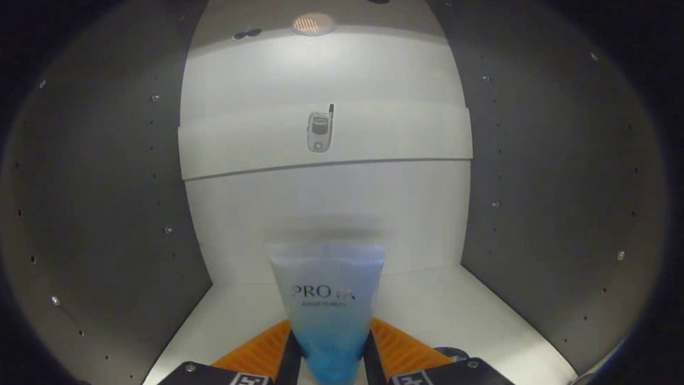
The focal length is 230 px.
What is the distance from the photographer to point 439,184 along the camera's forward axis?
0.25 meters

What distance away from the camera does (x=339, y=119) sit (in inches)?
9.15

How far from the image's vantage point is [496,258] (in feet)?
0.68

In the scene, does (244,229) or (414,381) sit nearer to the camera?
(414,381)

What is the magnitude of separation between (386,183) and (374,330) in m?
0.17

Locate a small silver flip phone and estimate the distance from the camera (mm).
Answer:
[319,131], 232 mm

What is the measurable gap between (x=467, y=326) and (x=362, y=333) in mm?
139

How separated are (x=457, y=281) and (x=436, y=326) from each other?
0.304 ft

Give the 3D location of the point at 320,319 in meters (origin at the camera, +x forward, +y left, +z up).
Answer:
(0.090, 0.010, -0.066)

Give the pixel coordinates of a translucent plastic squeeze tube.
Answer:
(329, 310)

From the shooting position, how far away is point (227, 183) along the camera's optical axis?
23.1 cm

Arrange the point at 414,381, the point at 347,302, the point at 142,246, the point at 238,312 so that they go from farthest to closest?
the point at 238,312
the point at 142,246
the point at 347,302
the point at 414,381

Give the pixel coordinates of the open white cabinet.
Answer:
(111, 190)

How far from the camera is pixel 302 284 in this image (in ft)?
0.29

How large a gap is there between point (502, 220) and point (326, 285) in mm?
210

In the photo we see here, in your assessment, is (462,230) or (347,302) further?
(462,230)

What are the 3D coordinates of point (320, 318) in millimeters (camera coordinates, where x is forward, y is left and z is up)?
(90, 10, -65)

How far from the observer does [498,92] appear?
0.585 ft

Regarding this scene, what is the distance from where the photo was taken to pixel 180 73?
201 millimetres

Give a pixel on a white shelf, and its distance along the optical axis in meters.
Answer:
[400,137], 0.239 meters

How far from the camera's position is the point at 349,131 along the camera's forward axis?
0.23 meters
